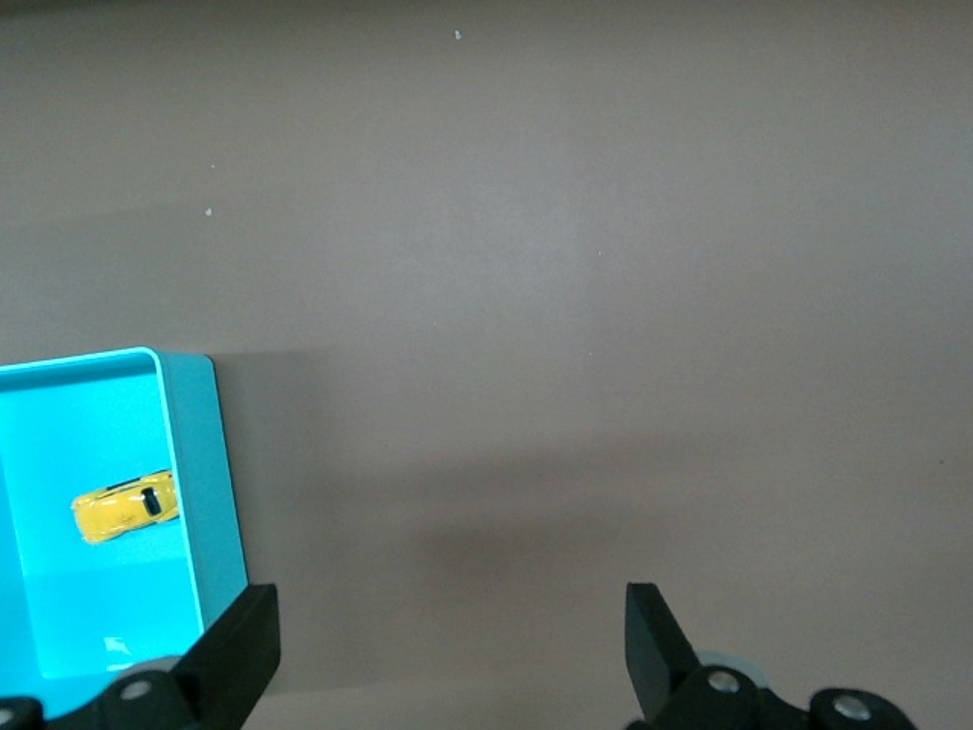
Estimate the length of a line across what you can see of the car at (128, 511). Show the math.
Real size ≈ 4.4 cm
Edges: (119, 484), (134, 528)
Size in the image = √((134 − 119)² + (528 − 484)²) = 46 px
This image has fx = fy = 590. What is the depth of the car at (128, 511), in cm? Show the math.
Depth = focal length × real size / size in the image = 590 × 4.4 / 46 = 56.4 cm
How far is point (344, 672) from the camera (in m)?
0.577
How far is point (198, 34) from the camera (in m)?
0.537
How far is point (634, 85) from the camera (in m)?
0.530
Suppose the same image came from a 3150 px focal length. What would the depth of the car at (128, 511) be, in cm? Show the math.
Depth = focal length × real size / size in the image = 3150 × 4.4 / 46 = 301.3 cm
